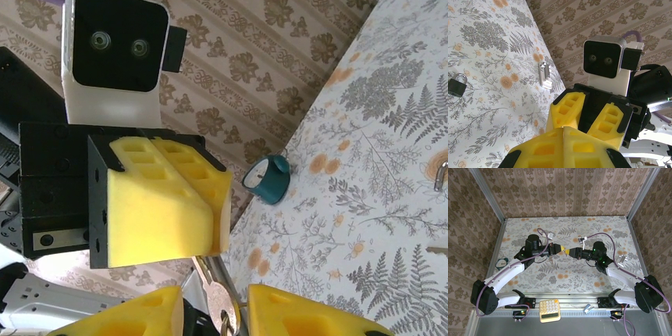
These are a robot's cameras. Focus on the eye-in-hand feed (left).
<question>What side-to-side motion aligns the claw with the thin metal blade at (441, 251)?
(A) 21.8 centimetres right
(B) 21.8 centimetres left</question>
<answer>(A)</answer>
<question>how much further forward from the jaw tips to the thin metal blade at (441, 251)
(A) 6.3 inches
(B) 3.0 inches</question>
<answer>(A)</answer>
